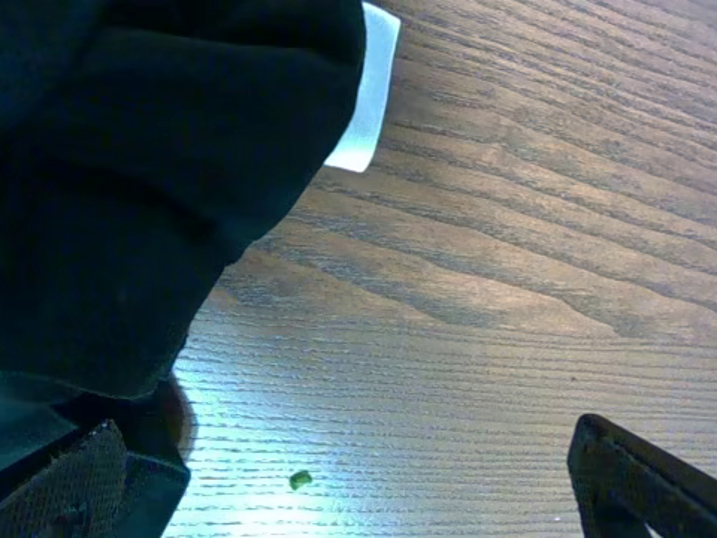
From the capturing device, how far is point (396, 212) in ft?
0.586

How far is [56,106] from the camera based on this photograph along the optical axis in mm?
107

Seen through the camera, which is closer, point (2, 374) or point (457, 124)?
point (2, 374)

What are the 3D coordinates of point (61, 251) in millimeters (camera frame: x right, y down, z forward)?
(-73, -4, 115)

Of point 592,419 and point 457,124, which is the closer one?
point 592,419

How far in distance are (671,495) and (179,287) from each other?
0.112 m

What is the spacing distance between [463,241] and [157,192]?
0.370 feet

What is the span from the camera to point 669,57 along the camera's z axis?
20.9 centimetres

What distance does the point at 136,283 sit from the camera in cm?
12.2

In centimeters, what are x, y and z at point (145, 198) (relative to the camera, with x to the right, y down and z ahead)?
(-5.6, -1.9, 12.5)

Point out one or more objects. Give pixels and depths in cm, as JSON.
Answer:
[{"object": "dark garment", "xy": [79, 195], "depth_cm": 11.8}]

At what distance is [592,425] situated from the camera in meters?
0.089

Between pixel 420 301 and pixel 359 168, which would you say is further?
pixel 420 301

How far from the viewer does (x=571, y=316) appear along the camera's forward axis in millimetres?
207

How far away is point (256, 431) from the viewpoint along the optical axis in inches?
6.73

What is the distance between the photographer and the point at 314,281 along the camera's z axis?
0.172 m

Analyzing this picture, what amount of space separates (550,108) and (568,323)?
8.8 centimetres

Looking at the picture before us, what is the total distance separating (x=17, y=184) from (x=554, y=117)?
0.604 feet
